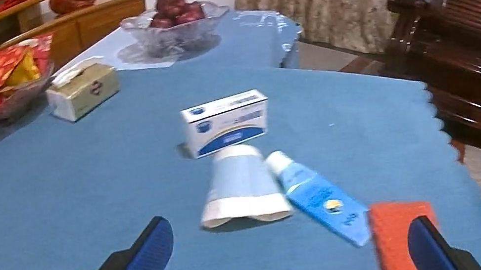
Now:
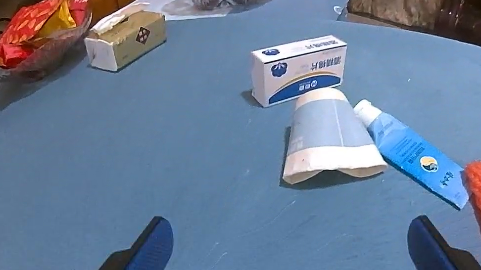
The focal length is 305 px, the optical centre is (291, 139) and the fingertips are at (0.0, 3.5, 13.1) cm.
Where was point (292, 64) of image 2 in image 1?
[216, 121]
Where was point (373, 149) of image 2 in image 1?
[279, 197]
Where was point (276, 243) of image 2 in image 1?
out of view
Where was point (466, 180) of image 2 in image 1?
[369, 220]
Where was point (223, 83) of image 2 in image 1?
[162, 135]
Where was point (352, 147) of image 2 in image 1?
[259, 196]
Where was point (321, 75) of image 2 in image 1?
[244, 128]
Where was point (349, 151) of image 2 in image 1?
[256, 199]
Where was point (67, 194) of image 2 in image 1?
[35, 232]
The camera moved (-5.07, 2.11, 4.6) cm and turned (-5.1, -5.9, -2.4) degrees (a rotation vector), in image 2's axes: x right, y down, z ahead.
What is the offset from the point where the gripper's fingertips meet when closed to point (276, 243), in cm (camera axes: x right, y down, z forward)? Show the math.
Same point in image 1: out of view, so can't triangulate
Depth by eye ~ 20.1 cm
Right of the camera ~ -1.0 cm
Down from the camera ~ 7.2 cm
Offset = (right, down, depth) - fingertips = (-1.0, 7.2, 20.1) - (0.0, 3.5, 13.1) = (-1.0, 3.7, 7.0) cm
Would closing now pinch that exact spot? no
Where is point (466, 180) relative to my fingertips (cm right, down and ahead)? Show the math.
Same point in image 1: (369, 220)
Lens distortion: too large to triangulate
Depth by eye ~ 23.5 cm
Right of the camera ~ 15.4 cm
Down from the camera ~ 3.7 cm
Offset = (right, down, depth) - fingertips = (15.4, 3.7, 23.5) - (0.0, 3.5, 13.1) = (15.4, 0.2, 10.4) cm
Would closing now pinch that exact spot? no
